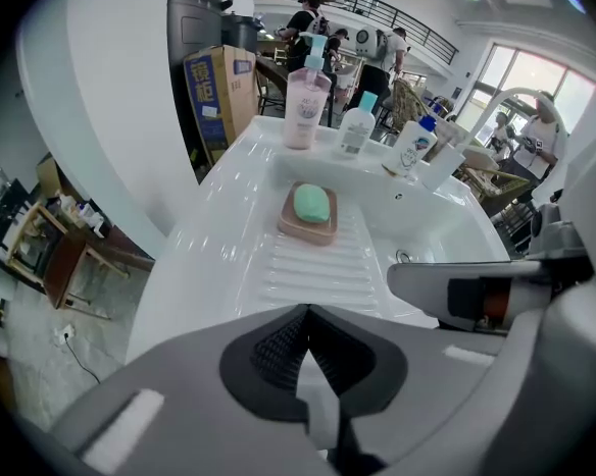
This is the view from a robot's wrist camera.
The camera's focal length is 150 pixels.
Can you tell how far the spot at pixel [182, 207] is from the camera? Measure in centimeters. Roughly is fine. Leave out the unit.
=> 44
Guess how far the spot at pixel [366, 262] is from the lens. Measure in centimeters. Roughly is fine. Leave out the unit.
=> 22
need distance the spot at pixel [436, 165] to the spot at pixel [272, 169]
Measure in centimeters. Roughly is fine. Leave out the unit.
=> 38
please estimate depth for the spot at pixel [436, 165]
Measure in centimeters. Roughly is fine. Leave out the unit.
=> 27
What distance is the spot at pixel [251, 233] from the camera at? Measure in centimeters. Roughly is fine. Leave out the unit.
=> 19
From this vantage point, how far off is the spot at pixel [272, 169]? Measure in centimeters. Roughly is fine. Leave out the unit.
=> 26
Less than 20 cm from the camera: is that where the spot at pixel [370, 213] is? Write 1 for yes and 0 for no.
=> 0
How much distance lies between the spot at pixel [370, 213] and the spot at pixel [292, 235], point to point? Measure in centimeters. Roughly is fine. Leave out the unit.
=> 24
